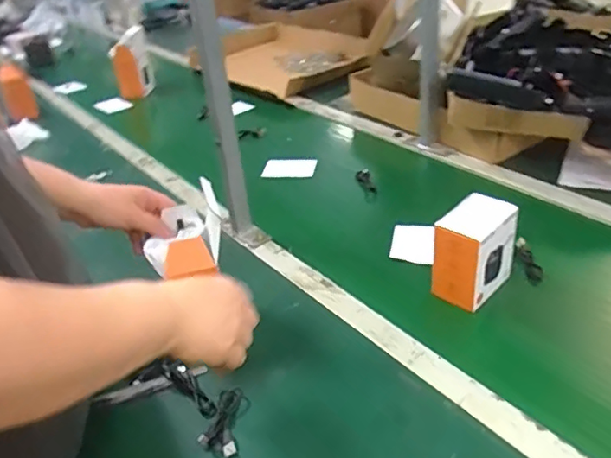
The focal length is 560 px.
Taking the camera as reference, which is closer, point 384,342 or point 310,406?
point 310,406

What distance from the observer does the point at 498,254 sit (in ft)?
2.321

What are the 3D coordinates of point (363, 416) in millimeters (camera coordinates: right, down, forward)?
(59, 190, 568)

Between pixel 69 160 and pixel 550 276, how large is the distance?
3.227 feet

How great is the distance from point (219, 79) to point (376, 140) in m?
0.475

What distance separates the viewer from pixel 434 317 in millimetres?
782

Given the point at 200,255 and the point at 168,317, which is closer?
the point at 168,317

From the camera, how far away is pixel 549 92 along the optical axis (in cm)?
91.1

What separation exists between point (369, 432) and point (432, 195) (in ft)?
1.963

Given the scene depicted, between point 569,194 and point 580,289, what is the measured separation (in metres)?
0.262

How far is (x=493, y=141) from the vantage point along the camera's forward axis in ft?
3.247

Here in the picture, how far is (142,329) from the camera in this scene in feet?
1.335

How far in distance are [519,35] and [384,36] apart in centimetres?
29.0

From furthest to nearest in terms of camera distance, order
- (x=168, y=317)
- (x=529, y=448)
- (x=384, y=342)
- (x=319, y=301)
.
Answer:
(x=319, y=301)
(x=384, y=342)
(x=529, y=448)
(x=168, y=317)

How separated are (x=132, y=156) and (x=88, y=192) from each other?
521mm

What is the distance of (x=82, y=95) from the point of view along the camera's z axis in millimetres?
1565

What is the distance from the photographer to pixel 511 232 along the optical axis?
0.711m

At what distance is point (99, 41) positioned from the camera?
6.730ft

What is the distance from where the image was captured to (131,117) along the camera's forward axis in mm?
1456

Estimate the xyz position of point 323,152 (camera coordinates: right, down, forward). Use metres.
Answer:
(0.040, -0.171, 1.255)

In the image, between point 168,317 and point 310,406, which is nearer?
point 168,317

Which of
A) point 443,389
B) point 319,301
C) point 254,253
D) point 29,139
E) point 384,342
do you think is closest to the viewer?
point 443,389

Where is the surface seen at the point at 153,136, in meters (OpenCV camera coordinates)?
(-0.409, -0.248, 1.512)
